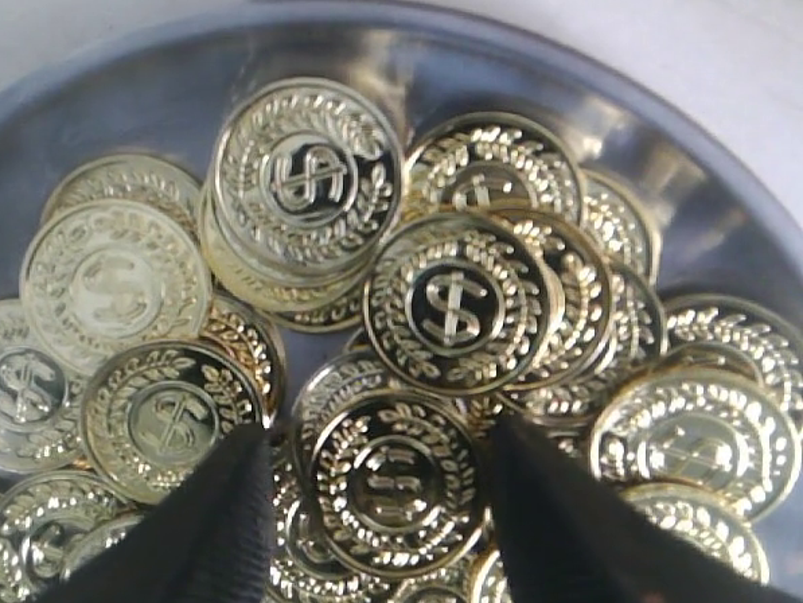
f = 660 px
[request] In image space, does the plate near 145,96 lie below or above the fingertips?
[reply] above
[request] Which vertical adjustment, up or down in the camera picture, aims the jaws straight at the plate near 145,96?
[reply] up
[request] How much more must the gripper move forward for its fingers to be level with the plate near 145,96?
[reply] 1.0 inches
